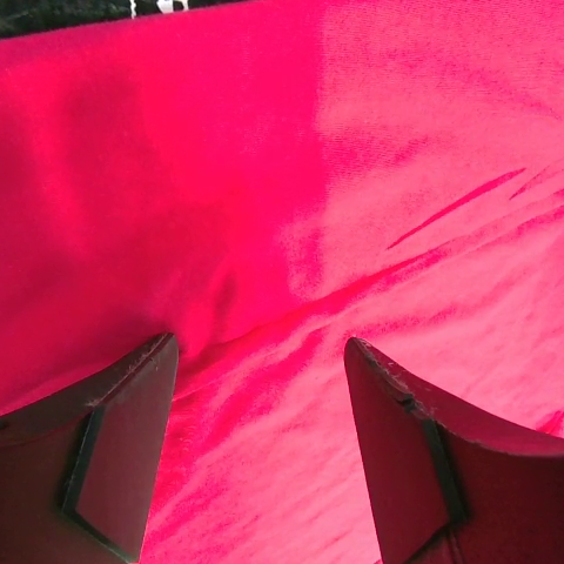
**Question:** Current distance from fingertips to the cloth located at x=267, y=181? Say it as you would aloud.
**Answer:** Two inches

